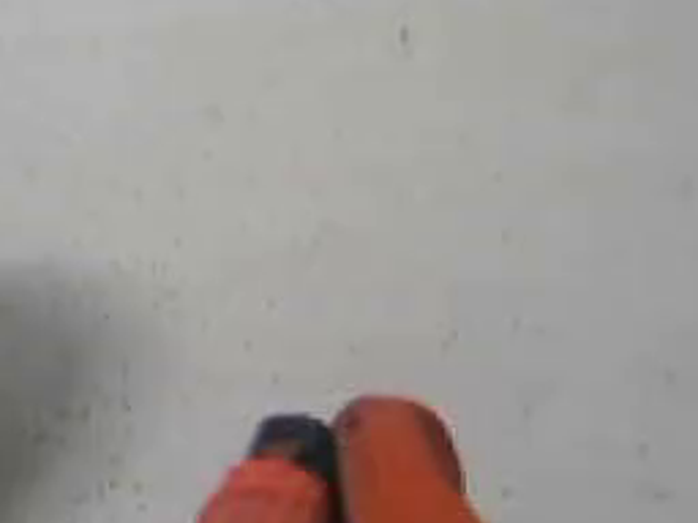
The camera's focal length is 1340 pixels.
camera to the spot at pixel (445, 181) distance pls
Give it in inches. 18 in
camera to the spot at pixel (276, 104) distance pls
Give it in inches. 20 in
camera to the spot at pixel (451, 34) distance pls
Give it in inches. 21 in
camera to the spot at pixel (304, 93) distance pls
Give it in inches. 20 in
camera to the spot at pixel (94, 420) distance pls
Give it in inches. 15 in
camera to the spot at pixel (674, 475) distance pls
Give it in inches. 14 in
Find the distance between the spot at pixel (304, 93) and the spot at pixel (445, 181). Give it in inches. 3 in
